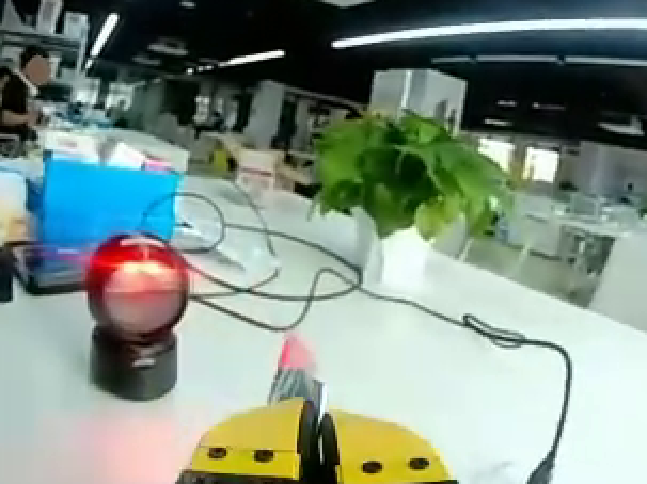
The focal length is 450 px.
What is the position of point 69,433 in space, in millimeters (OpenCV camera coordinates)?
(-190, 150, 282)

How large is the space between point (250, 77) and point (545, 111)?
146.57 inches

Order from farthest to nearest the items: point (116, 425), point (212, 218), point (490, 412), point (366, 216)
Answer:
point (212, 218) → point (366, 216) → point (490, 412) → point (116, 425)

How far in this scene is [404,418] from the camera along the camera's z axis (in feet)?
1.301

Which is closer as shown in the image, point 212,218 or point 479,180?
point 479,180

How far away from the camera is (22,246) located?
546 millimetres

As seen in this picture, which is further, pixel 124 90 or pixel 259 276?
pixel 124 90

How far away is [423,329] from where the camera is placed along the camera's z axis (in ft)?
2.030

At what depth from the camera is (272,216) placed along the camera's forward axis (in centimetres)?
121.5

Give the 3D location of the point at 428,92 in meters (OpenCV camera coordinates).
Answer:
(1.277, -1.805, 5.204)

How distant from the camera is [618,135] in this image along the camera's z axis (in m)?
4.469

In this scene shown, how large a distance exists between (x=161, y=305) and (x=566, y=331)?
0.625 meters

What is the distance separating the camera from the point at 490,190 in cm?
71.8

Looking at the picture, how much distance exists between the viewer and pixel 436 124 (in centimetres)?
73.7

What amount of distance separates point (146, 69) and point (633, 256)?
6.074 metres

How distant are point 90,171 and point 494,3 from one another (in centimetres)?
411.8

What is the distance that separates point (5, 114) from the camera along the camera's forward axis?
2774 millimetres

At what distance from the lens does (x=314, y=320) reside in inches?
23.54

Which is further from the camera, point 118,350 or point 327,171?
point 327,171

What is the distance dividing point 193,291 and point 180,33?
588.9 cm

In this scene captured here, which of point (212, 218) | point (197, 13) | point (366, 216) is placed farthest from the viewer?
point (197, 13)

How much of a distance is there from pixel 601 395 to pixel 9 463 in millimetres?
590

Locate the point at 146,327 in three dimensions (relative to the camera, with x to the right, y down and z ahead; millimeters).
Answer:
(-145, 73, 349)
